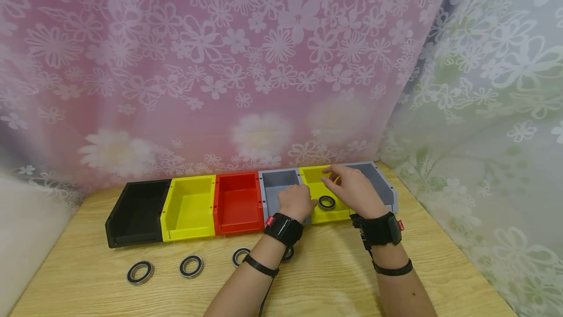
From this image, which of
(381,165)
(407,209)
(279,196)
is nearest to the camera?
(279,196)

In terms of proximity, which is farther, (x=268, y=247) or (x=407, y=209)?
(x=407, y=209)

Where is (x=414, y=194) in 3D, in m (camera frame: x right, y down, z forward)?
(0.431, 0.124, 0.665)

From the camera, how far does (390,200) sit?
1.911 ft

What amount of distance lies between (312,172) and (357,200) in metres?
0.252

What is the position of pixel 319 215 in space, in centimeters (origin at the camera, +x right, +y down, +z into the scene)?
(11.2, 16.5, 55.9)

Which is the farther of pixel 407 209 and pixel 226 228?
pixel 407 209

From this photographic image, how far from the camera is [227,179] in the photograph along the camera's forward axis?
62.2cm

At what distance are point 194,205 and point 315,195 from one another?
0.361 meters

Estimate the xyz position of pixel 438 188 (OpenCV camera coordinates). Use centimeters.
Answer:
(44.2, 9.1, 58.3)

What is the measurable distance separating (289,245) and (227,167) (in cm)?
34.0

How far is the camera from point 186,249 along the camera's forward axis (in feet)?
1.733

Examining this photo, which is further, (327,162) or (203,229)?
(327,162)

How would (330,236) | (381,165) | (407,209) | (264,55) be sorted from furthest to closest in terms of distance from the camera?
(381,165) > (407,209) > (330,236) > (264,55)

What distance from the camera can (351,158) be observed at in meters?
0.707

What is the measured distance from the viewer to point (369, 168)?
66.6 centimetres

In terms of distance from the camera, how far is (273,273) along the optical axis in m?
0.390

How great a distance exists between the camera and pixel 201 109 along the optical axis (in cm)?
50.8

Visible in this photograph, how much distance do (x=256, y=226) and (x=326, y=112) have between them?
0.380 m

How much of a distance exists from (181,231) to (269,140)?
343mm

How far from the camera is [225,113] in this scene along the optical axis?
0.522m

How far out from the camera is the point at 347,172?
435 mm

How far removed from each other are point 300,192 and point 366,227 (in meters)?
0.154
